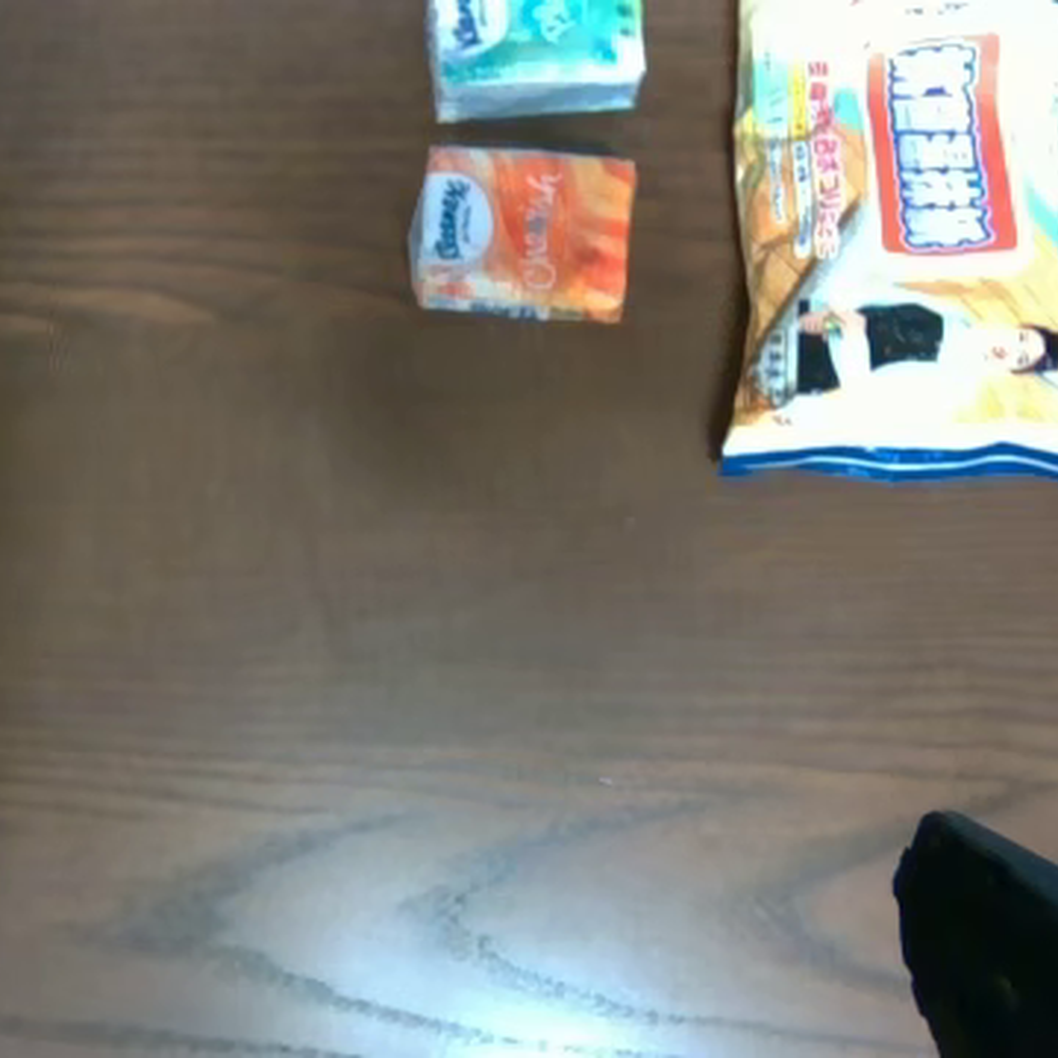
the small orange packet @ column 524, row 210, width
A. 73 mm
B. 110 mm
A.
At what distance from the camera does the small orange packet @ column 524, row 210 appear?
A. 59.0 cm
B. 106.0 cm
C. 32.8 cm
C.
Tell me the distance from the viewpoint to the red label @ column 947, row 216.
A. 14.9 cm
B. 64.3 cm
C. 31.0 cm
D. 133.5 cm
C.
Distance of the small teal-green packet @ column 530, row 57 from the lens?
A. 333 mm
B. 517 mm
A.
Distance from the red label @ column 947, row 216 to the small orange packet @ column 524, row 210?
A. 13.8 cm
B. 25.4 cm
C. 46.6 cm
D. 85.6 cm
A.
